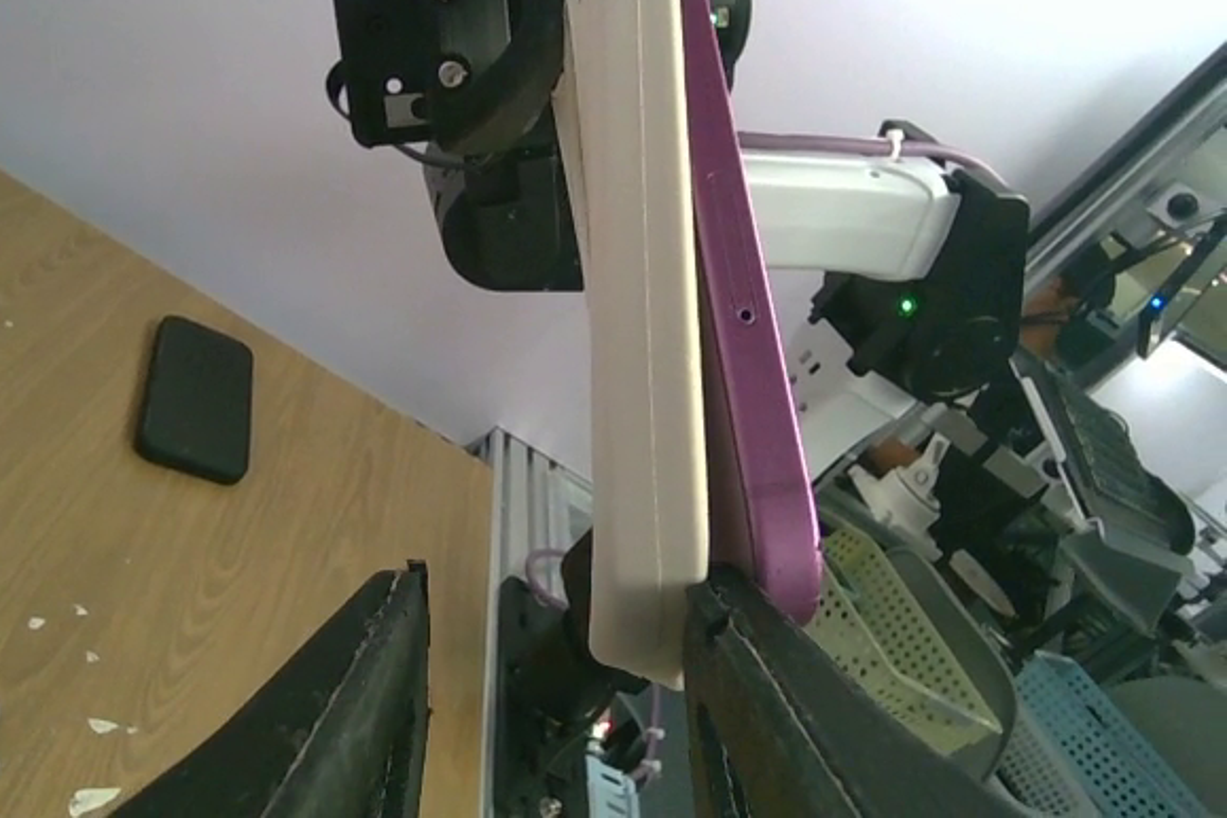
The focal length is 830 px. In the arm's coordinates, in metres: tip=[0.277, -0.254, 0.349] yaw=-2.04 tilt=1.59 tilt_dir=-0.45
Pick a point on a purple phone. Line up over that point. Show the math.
Purple phone: at (763, 511)
Going straight down, the gripper lands at: (552, 616)
Error right in the picture ~ 0.013 m
Error up in the picture ~ 0.003 m
Picture right, in the arm's axes = (cos(yaw), sin(yaw)) = (cos(-2.04), sin(-2.04)) = (-0.452, -0.892)
Picture up, in the arm's axes = (-sin(yaw), cos(yaw)) = (0.892, -0.452)
Move = error right * picture right + error up * picture up = 0.013 * (-0.452, -0.892) + 0.003 * (0.892, -0.452) = (-0.003, -0.013) m
Target = tip + move = (0.277, -0.254) + (-0.003, -0.013) = (0.274, -0.267) m
Length of the move = sqrt((-0.003)**2 + (-0.013)**2) = 0.013 m
Lined up to begin with (within 0.02 m)? 0.013 < 0.02, so yes
